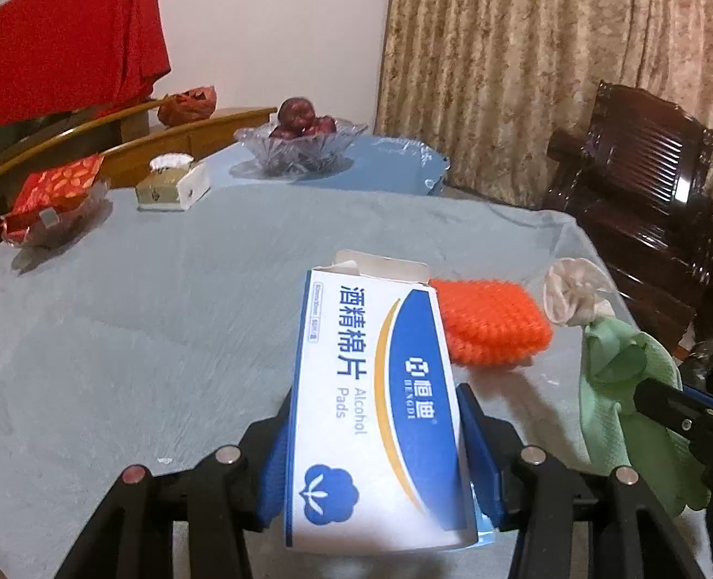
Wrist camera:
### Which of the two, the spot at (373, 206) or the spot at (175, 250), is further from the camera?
spot at (373, 206)

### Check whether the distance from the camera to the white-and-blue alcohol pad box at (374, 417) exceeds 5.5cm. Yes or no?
yes

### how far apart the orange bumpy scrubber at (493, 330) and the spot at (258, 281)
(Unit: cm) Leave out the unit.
22.0

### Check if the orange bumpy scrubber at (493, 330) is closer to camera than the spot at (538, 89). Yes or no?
yes

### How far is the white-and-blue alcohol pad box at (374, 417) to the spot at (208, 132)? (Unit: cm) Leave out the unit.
136.5

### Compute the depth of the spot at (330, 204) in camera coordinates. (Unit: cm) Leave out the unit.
45.1

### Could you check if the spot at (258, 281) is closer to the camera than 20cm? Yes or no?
no

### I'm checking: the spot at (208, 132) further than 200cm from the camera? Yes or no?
no

